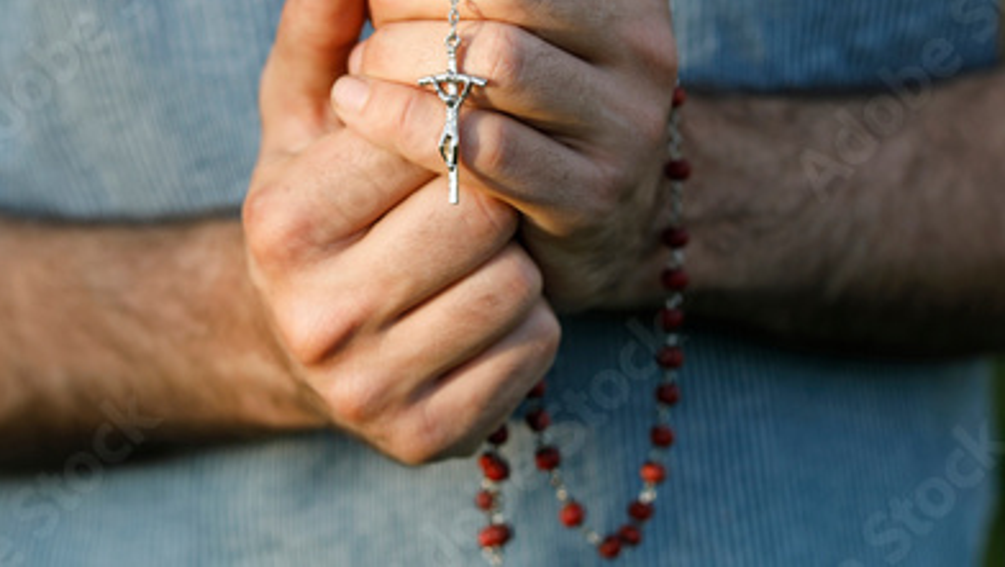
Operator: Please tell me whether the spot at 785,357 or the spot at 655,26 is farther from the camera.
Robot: the spot at 785,357
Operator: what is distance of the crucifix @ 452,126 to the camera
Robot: 20 inches
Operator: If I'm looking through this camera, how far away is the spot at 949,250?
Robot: 25 inches
